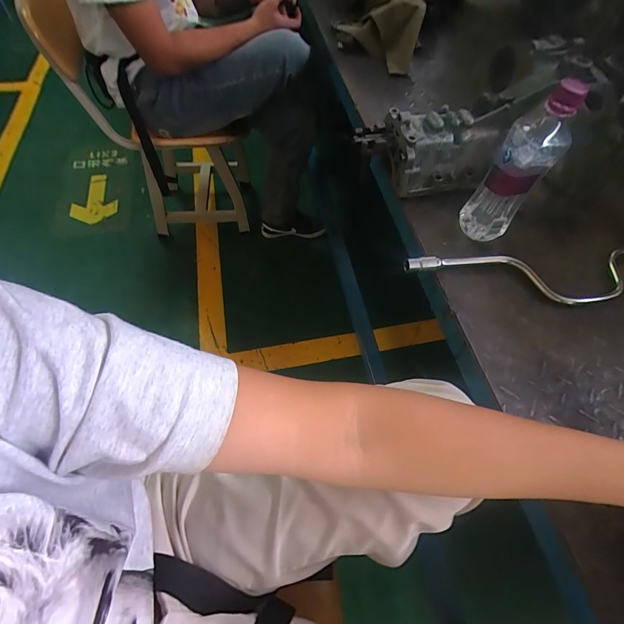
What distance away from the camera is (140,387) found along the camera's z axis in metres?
0.195

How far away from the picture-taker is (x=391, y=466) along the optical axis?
0.249 meters

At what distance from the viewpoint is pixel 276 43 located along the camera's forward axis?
0.804 metres

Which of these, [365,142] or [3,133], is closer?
[365,142]

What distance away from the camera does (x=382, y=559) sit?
340 mm

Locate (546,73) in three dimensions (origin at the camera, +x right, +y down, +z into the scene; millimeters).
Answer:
(336, -341, 505)

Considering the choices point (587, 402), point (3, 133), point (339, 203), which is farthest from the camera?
point (3, 133)

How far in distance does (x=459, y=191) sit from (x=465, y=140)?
7.3 centimetres

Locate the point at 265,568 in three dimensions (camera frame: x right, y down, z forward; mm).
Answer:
(-44, 242, 333)

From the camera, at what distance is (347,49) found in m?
0.805

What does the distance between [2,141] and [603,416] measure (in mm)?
2490

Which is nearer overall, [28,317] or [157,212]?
[28,317]

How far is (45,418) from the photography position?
182mm

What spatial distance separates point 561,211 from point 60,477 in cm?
68.4

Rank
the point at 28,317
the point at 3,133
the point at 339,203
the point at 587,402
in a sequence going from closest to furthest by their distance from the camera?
the point at 28,317, the point at 587,402, the point at 339,203, the point at 3,133

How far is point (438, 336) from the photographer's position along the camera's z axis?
1228 mm

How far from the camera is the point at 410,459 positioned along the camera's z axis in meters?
0.249

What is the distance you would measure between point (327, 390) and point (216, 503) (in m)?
0.190

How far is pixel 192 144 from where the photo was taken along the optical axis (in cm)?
105.1

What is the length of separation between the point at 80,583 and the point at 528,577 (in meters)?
0.722

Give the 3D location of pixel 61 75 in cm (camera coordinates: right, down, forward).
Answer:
(-61.7, -58.2, 87.0)

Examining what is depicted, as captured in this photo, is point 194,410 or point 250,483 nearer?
point 194,410

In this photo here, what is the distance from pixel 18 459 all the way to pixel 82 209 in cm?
163.8
